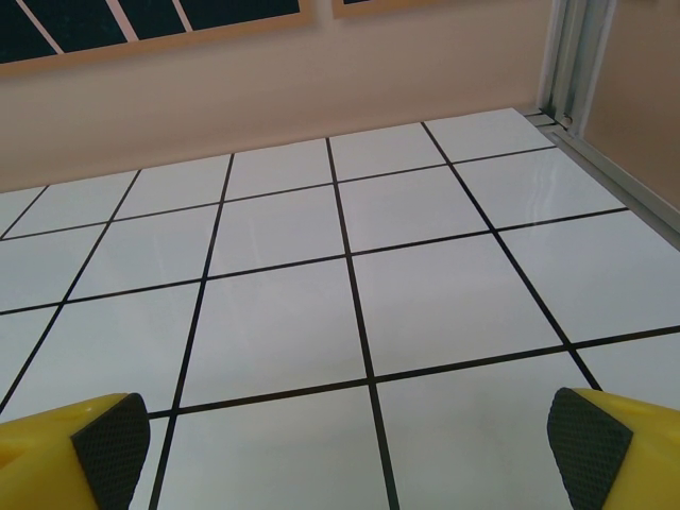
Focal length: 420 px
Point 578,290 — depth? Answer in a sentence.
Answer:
The distance between the lens and point 578,290 is 236 millimetres.
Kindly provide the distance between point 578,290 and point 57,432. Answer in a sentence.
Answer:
Between point 578,290 and point 57,432, the distance is 247 millimetres.
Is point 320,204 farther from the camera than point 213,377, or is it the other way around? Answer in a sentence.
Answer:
Depth comparison of point 320,204 and point 213,377: the farther is point 320,204.
